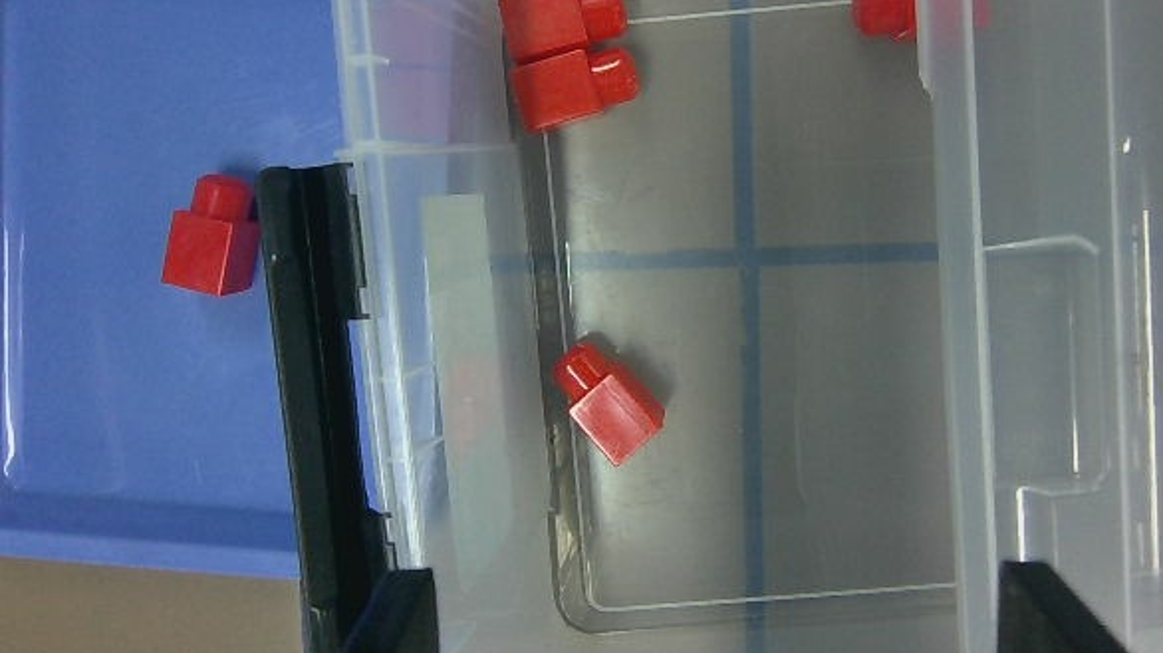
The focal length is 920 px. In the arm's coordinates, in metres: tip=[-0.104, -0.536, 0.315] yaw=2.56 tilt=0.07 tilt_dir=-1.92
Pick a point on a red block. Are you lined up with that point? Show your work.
Red block: pixel (213, 241)
Spot straight below the gripper: (680, 340)
Offset right in the picture ≈ -0.226 m
Offset up in the picture ≈ 0.056 m
Picture right, in the arm's axes = (cos(yaw), sin(yaw)) = (cos(2.56), sin(2.56)) = (-0.836, 0.549)
Picture up, in the arm's axes = (-sin(yaw), cos(yaw)) = (-0.549, -0.836)
Move = offset right × picture right + offset up × picture up = -0.226 × (-0.836, 0.549) + 0.056 × (-0.549, -0.836) = (0.158, -0.171) m
New position = tip + move = (-0.104, -0.536) + (0.158, -0.171) = (0.054, -0.707) m
Length of the move = √(0.158² + (-0.171)²) = 0.233 m
Lined up (within 0.02 m)? 0.233 ≥ 0.02, so no
